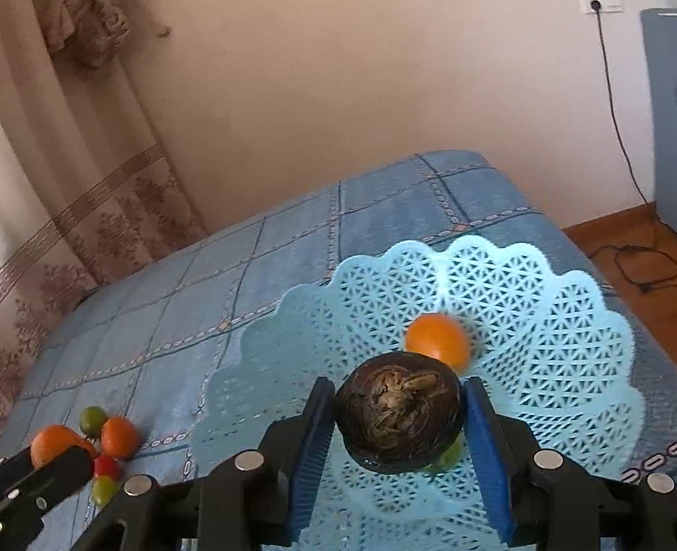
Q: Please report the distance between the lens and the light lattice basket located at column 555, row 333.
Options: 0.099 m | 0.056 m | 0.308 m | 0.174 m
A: 0.174 m
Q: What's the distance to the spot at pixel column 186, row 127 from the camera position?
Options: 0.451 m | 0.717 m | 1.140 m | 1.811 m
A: 1.140 m
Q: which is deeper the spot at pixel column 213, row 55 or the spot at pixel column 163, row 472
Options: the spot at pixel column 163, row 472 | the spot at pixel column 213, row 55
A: the spot at pixel column 213, row 55
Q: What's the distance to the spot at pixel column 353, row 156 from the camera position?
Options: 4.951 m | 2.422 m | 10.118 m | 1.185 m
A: 1.185 m
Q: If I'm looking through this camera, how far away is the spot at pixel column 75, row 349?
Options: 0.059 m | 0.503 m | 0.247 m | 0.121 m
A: 0.503 m
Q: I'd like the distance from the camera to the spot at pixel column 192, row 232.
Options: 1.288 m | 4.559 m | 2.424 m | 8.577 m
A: 1.288 m
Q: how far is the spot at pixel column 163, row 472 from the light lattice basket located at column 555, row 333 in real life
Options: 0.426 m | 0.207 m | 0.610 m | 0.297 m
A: 0.297 m
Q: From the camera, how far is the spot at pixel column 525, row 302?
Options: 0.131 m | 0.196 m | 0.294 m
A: 0.196 m
